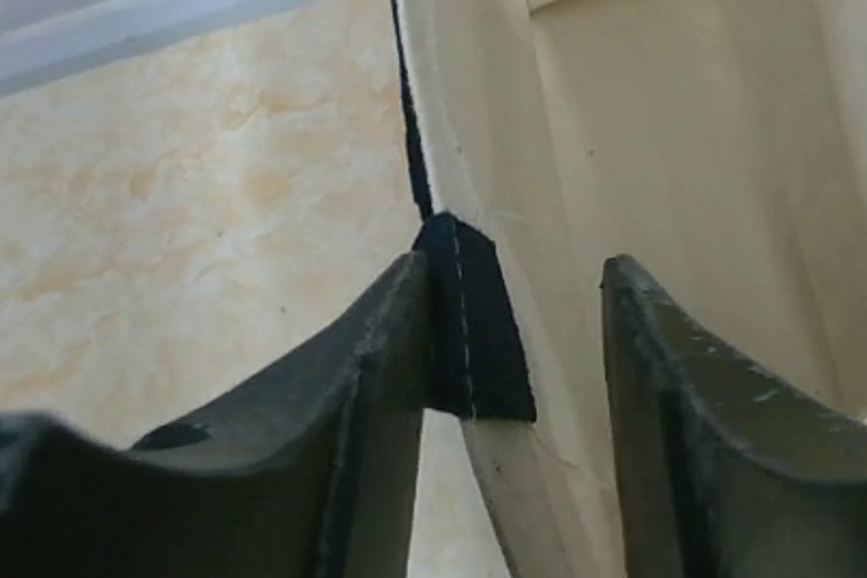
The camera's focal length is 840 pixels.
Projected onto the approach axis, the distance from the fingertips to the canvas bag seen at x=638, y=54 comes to 26.5 cm.
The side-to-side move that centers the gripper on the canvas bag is 6.5 cm to the right.
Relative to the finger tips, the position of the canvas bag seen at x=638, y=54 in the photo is higher.
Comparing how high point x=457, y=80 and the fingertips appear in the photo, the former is higher.
